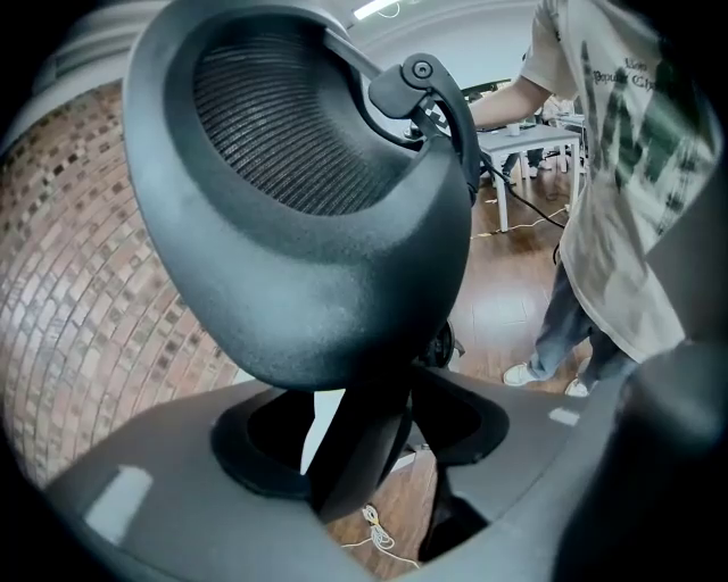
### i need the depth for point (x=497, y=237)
Roughly 126.1 cm from the viewpoint.

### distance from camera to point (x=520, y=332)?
The depth is 77.6 cm.

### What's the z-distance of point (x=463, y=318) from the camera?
Point (x=463, y=318) sits about 105.6 cm away.

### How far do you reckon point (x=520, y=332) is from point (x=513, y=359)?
Looks like 17.2 cm.

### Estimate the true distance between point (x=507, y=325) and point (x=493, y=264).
Around 53.3 cm, point to point.

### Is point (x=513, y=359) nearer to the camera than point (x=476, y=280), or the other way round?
Looks like point (x=513, y=359).

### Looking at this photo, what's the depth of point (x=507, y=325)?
Close to 84.5 cm.

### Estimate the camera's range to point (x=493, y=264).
Roughly 114.7 cm.

